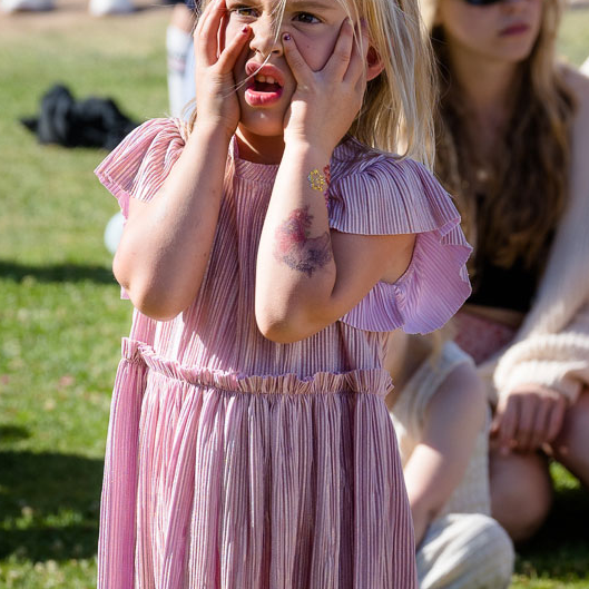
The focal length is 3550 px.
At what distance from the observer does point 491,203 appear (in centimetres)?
742

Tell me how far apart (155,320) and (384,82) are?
485 millimetres

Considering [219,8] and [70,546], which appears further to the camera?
[70,546]

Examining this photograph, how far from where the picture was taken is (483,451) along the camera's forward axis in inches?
262

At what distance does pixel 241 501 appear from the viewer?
3952 millimetres

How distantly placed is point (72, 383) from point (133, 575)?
438 cm

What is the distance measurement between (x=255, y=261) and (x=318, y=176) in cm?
21

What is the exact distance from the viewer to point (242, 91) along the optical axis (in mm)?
4033

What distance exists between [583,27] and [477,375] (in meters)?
9.02

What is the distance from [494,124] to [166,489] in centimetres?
356

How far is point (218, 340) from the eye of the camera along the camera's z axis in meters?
4.08

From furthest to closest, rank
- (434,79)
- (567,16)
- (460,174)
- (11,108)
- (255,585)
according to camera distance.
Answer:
(567,16) → (11,108) → (460,174) → (434,79) → (255,585)

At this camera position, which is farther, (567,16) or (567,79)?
(567,16)

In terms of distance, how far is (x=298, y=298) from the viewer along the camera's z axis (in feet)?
12.7

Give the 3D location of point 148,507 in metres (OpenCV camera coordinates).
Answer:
(-0.17, 0.24, 4.08)

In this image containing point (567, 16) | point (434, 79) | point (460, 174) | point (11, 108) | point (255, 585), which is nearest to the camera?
point (255, 585)

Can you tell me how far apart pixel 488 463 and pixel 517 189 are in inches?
28.0

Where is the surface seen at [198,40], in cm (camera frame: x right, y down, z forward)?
(-11, -29, 403)

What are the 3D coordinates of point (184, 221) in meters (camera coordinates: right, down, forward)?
(-0.12, -0.08, 3.93)

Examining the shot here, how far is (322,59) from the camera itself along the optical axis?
4.02 metres

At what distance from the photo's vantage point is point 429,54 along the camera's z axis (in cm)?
454

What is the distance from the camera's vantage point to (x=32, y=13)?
15948 mm

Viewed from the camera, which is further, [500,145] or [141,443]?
[500,145]
